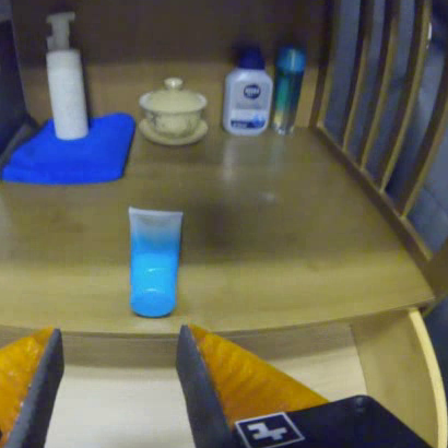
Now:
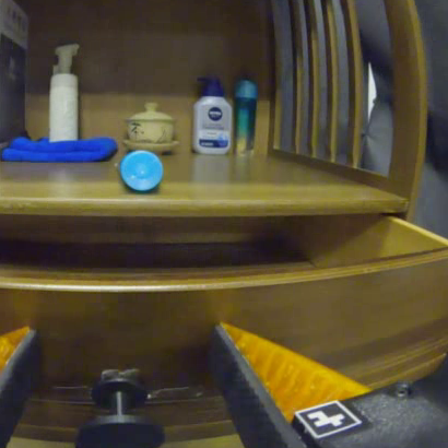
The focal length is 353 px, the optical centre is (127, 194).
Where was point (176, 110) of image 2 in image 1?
[204, 84]
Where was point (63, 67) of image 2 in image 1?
[60, 40]
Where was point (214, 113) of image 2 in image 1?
[251, 90]
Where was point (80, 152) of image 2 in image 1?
[89, 171]
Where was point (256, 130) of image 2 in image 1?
[298, 103]
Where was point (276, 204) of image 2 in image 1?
[293, 327]
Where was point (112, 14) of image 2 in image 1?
out of view
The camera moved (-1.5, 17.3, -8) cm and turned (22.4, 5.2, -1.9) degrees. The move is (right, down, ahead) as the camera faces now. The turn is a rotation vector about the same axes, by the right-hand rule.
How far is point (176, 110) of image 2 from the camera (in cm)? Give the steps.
Same point in image 1: (204, 84)
Lens distortion: too large to triangulate
Depth ≈ 56.4 cm
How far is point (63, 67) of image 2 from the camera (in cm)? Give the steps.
Same point in image 1: (60, 40)
Lens distortion: too large to triangulate
Depth ≈ 51.3 cm
